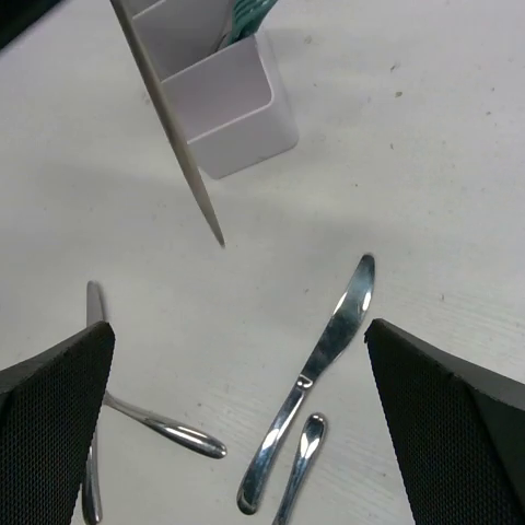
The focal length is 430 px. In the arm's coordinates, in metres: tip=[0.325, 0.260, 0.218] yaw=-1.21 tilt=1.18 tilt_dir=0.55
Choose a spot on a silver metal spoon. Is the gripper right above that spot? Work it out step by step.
Silver metal spoon: at (315, 427)
Going straight down, the gripper lands at: (351, 357)
Error right in the picture ≈ -0.030 m
Error up in the picture ≈ -0.052 m
Picture right, in the arm's axes = (cos(yaw), sin(yaw)) = (cos(-1.21), sin(-1.21)) = (0.353, -0.936)
Picture up, in the arm's axes = (-sin(yaw), cos(yaw)) = (0.936, 0.353)
Move = error right * picture right + error up * picture up = -0.030 * (0.353, -0.936) + (-0.052) * (0.936, 0.353) = (-0.059, 0.010) m
Target = tip + move = (0.325, 0.260) + (-0.059, 0.010) = (0.266, 0.270) m
Length of the move = sqrt((-0.059)^2 + 0.010^2) = 0.060 m
Lined up (within 0.02 m)? 0.060 >= 0.02, so no
